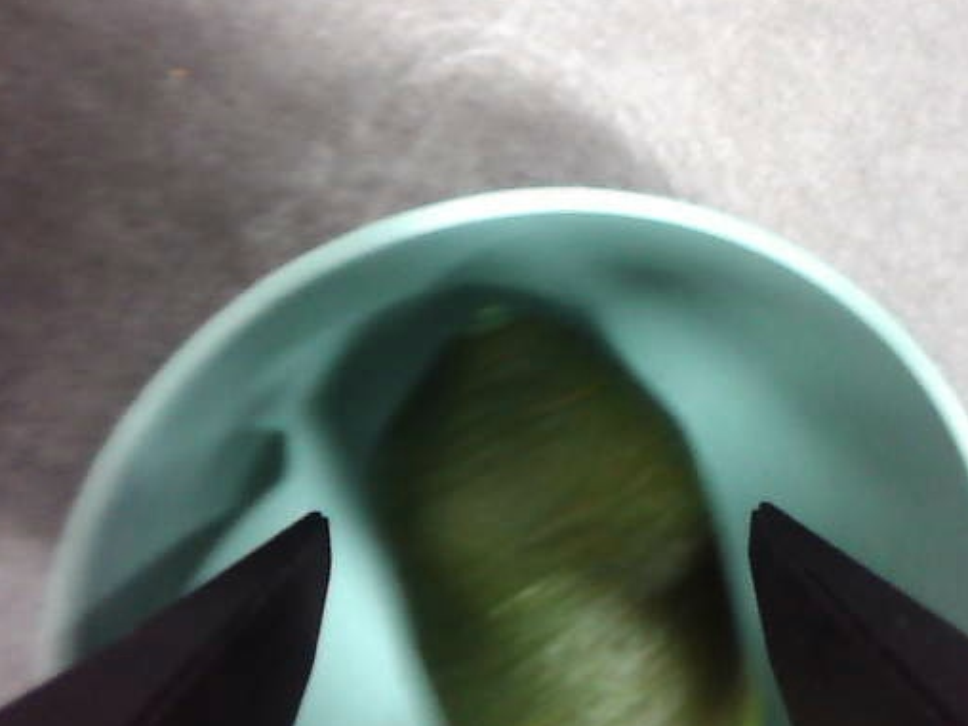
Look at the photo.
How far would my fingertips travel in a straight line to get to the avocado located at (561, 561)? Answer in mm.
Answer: My estimate: 13mm.
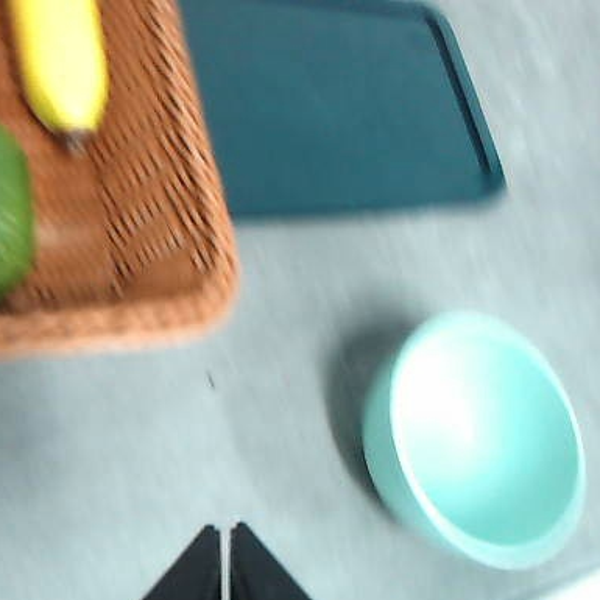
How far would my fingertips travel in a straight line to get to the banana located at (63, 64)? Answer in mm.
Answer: My estimate: 265mm.
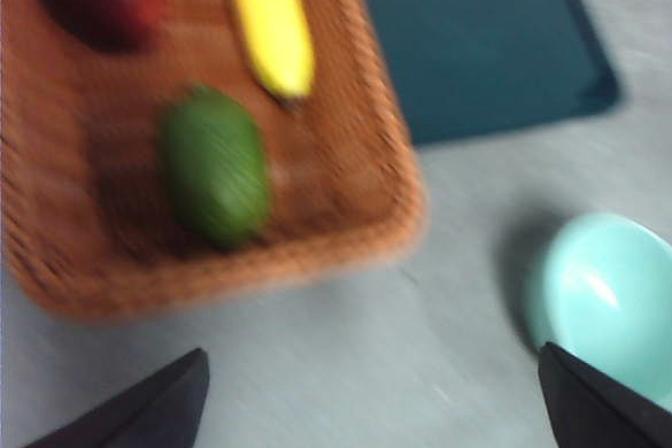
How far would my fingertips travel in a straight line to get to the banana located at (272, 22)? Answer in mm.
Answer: My estimate: 252mm.
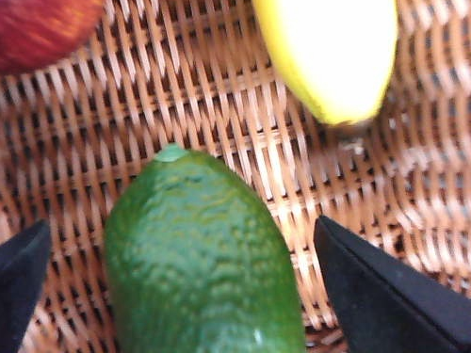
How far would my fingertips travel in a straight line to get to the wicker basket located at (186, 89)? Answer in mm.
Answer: My estimate: 57mm.
